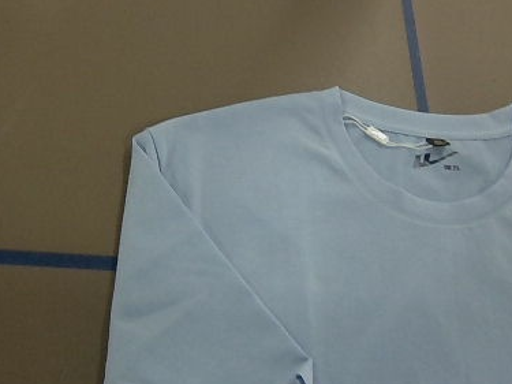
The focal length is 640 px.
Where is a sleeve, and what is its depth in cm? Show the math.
Pixel: (201, 354)
Endpoints: (111, 320), (299, 346)
Size in pixels = sqrt((299 - 111)^2 + (346 - 320)^2) = 190 px
True size: about 12.6 cm
Depth = focal length * true size / size in pixels = 640 * 12.6 / 190 = 42.4 cm
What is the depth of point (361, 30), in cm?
56.0
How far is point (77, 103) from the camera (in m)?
0.476
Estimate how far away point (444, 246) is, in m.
0.482
